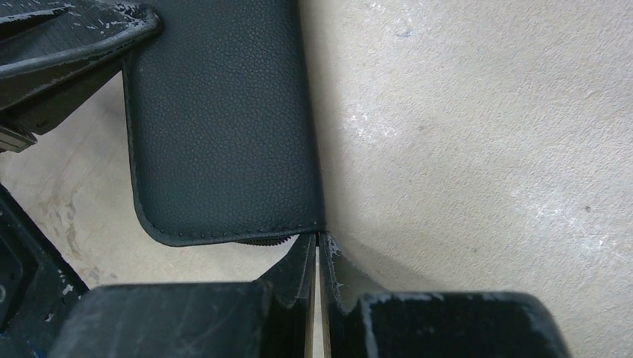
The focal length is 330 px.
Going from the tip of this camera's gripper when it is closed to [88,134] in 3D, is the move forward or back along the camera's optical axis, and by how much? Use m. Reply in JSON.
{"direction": "forward", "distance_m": 0.088}

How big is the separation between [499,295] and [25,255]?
1.108 ft

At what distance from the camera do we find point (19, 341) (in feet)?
0.825

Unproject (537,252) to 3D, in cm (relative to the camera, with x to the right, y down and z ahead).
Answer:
(8.2, 2.6, 12.2)

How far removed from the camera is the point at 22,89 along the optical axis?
0.424 ft

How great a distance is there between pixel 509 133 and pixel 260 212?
10.7 cm

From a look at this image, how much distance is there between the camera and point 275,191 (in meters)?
0.143

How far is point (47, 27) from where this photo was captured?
136mm

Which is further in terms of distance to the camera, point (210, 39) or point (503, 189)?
point (210, 39)

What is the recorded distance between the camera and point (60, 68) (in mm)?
135

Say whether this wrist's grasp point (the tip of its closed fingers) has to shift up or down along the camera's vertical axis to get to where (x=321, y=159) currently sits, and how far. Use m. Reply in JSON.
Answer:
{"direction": "up", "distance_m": 0.038}

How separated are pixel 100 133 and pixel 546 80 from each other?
0.877 ft

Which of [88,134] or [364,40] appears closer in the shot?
[364,40]

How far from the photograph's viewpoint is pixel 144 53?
0.158 m

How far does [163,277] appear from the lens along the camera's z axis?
0.201 meters

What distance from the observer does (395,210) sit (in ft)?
0.474

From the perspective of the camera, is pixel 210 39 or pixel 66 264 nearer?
pixel 210 39

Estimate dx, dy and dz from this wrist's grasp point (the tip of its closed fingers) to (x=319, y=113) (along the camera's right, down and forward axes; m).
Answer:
(0.001, -0.061, 0.013)

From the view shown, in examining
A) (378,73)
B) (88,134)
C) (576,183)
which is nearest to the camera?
(576,183)

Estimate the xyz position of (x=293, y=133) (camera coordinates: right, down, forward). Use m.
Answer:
(-0.013, -0.022, 0.146)

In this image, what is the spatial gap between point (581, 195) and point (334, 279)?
0.099 meters

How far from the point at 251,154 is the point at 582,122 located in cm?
13.1

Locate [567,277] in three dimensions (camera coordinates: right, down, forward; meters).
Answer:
(0.090, 0.035, 0.118)

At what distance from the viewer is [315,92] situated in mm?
162

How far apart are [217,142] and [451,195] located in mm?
106

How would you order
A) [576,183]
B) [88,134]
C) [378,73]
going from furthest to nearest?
[88,134] > [378,73] > [576,183]

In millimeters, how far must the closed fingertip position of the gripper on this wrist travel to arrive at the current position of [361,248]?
20
